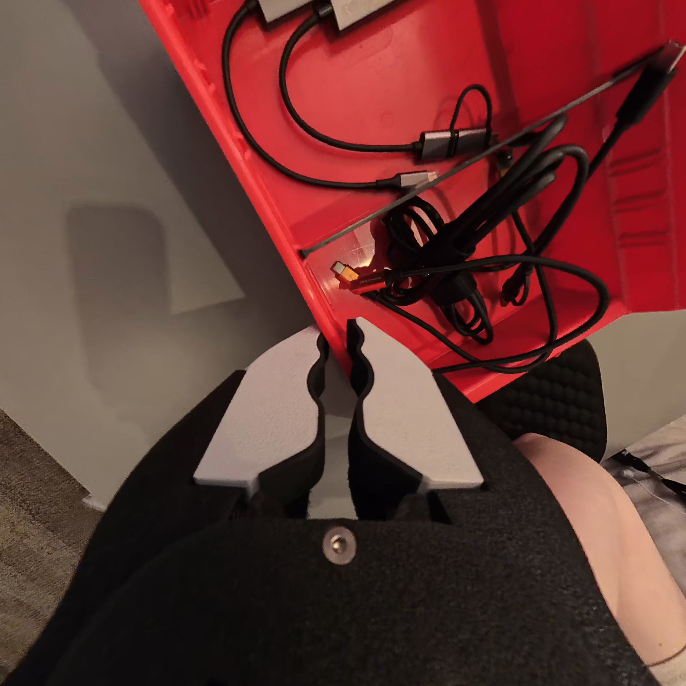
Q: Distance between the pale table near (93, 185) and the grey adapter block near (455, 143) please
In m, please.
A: 0.220 m
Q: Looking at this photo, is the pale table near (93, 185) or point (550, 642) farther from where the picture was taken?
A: the pale table near (93, 185)
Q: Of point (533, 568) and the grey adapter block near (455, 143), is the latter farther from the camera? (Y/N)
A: Y
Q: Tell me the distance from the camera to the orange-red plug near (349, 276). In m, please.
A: 0.194 m
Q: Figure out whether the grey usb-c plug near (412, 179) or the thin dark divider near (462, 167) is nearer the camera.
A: the thin dark divider
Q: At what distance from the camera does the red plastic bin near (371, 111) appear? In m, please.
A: 0.178 m
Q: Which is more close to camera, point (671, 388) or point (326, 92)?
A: point (326, 92)
